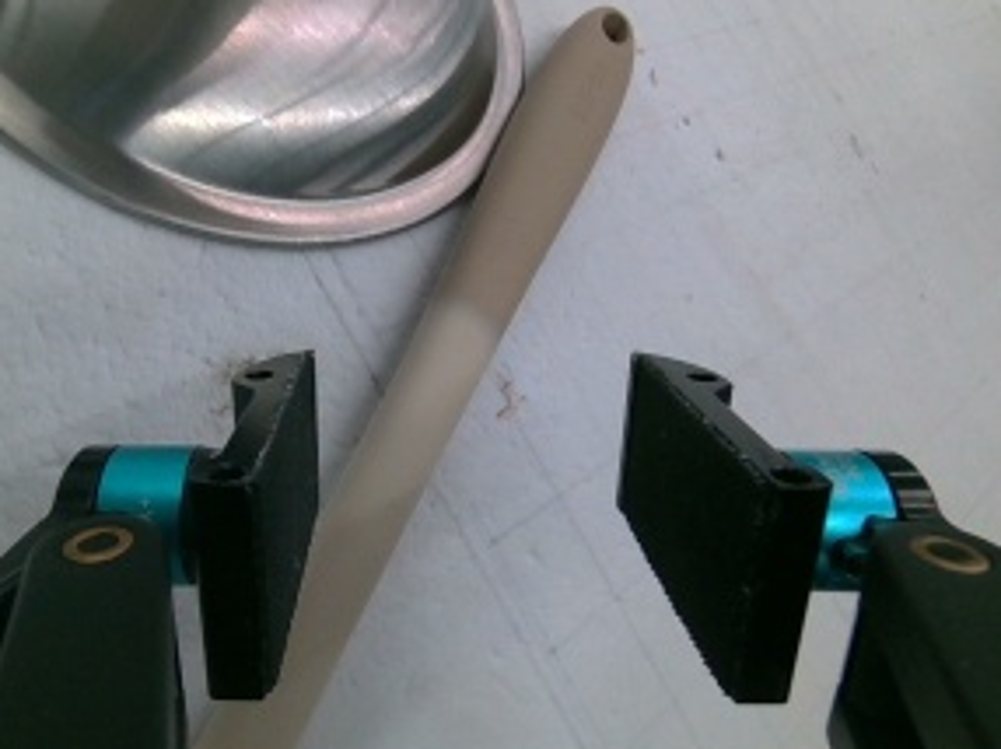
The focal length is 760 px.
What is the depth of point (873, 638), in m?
0.067
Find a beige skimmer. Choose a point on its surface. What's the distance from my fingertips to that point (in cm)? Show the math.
Where the fingertips would meet: at (464, 431), depth ≈ 11.4 cm
Beige skimmer: at (481, 292), depth ≈ 16.1 cm
Forward = object depth - fingertip depth = 16.1 - 11.4 = 4.7 cm
Right of the fingertips ≈ 0.8 cm
Down from the fingertips ≈ -2.6 cm
Total distance = √(forward² + right² + down²) = √(4.7² + 0.8² + (-2.6)²) = 5.4 cm
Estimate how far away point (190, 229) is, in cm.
14.7
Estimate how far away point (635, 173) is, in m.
0.209
